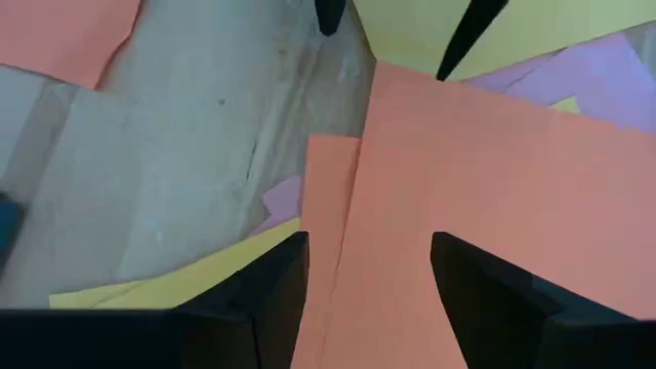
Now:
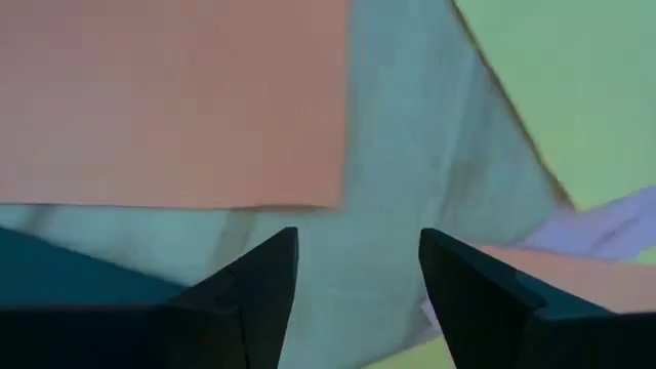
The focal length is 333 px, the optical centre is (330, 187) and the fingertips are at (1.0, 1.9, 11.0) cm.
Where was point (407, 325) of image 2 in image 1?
[245, 218]
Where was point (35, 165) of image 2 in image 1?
out of view
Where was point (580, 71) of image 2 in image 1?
out of view
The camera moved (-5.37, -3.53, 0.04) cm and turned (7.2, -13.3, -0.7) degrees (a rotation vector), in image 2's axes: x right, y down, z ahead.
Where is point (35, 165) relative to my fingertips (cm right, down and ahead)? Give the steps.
In image 1: out of view, so can't triangulate
Estimated depth ≈ 20.1 cm
Right of the camera ≈ -18.1 cm
Down from the camera ≈ -1.4 cm
From the fingertips = (right, down, depth) − fingertips = (-18.1, -1.4, 20.1) − (1.0, 1.9, 11.0) = (-19.1, -3.3, 9.1) cm
Would closing now pinch that exact spot? no
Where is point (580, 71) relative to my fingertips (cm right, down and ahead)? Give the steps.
In image 1: out of view, so can't triangulate
Estimated depth ≈ 19.7 cm
Right of the camera ≈ 15.0 cm
Down from the camera ≈ -7.0 cm
From the fingertips = (right, down, depth) − fingertips = (15.0, -7.0, 19.7) − (1.0, 1.9, 11.0) = (14.0, -8.9, 8.7) cm
Would closing now pinch that exact spot? no
